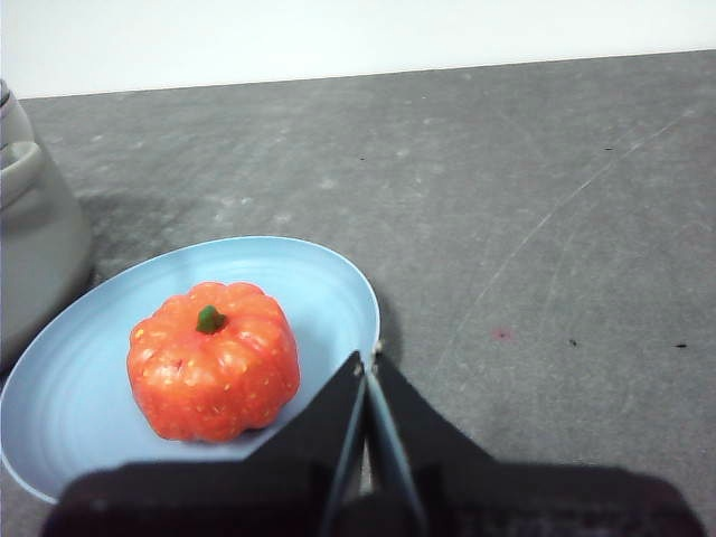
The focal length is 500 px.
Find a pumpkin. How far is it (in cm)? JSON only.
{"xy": [214, 360], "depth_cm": 22.2}
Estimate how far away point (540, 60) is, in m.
0.69
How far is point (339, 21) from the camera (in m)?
0.71
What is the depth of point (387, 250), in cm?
37.0
